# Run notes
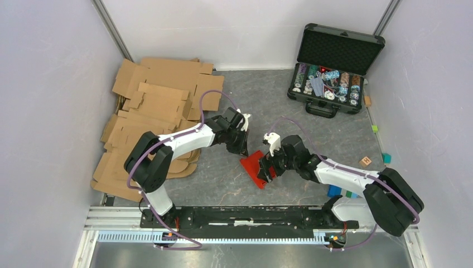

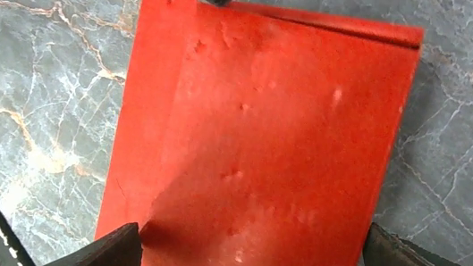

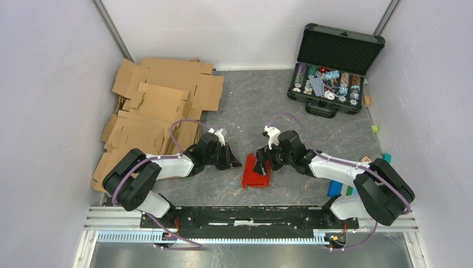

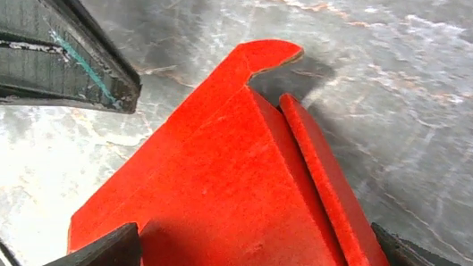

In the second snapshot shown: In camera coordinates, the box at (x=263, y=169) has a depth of 14 cm.
